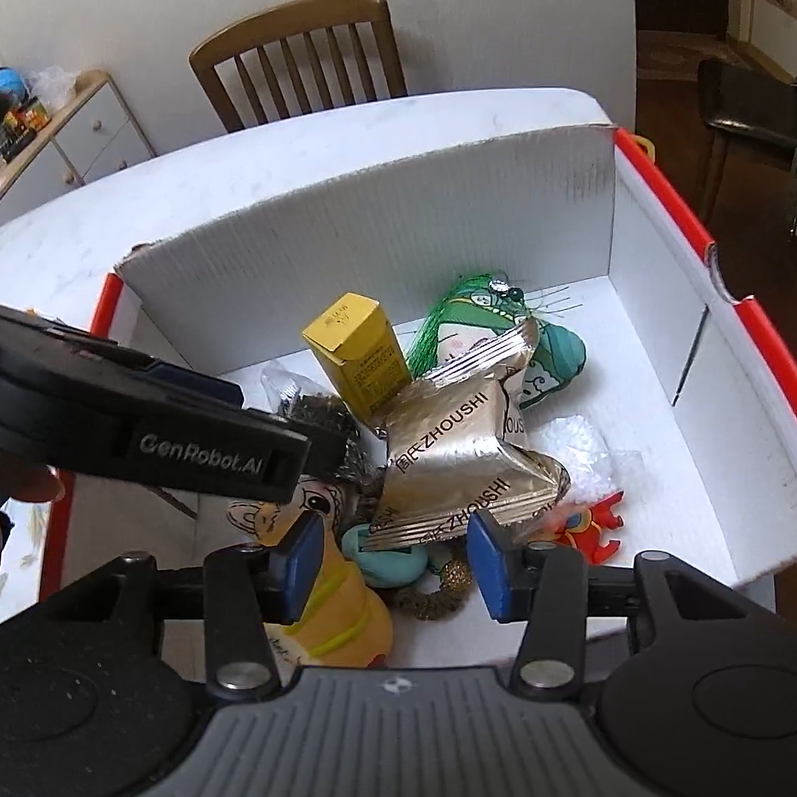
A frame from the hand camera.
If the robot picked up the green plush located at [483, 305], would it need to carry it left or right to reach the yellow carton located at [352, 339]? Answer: Left
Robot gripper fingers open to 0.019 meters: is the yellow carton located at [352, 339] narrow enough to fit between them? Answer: No
